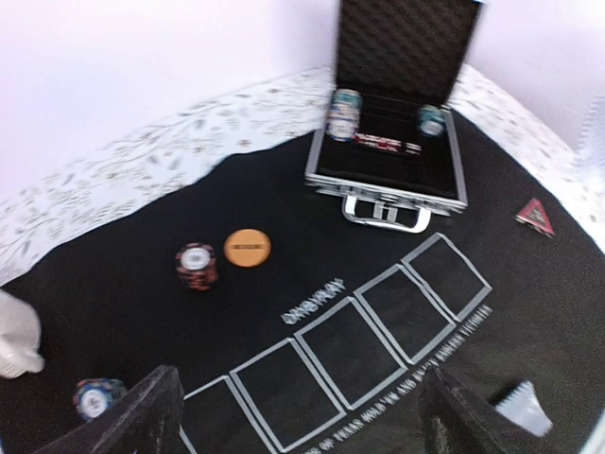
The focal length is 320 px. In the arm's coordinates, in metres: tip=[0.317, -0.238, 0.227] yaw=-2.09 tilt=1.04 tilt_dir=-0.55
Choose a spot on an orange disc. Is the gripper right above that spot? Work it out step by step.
Orange disc: pixel (249, 245)
Where the gripper would land: (292, 405)
Error right in the picture: about -0.051 m
Error up in the picture: about 0.176 m
Picture right, in the arm's axes = (cos(yaw), sin(yaw)) = (cos(-2.09), sin(-2.09)) = (-0.496, -0.868)
Picture up, in the arm's axes = (-sin(yaw), cos(yaw)) = (0.868, -0.496)
Move = error right * picture right + error up * picture up = -0.051 * (-0.496, -0.868) + 0.176 * (0.868, -0.496) = (0.178, -0.043) m
Goal = tip + move = (0.317, -0.238) + (0.178, -0.043) = (0.495, -0.281) m
Distance to move = sqrt(0.178^2 + (-0.043)^2) = 0.183 m
Lined up (within 0.02 m)? 0.183 >= 0.02, so no
